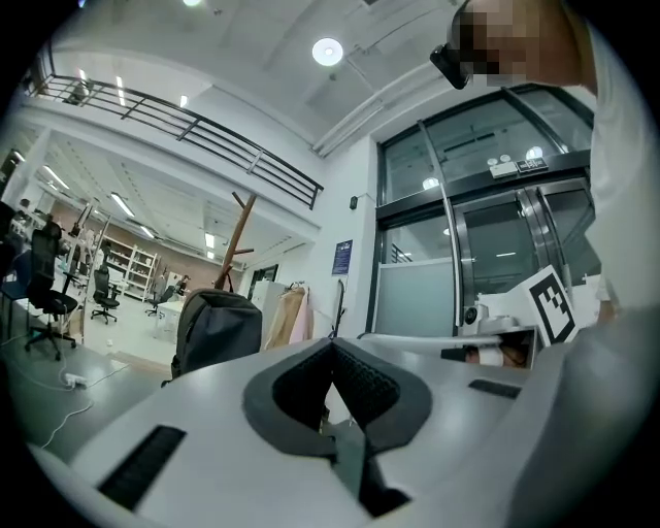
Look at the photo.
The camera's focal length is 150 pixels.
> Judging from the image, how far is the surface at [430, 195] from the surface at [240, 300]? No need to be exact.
I'd say 2.1m.
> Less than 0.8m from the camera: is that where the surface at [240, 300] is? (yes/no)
yes
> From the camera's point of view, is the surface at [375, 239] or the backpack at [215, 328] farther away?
The surface at [375, 239] sits farther back.
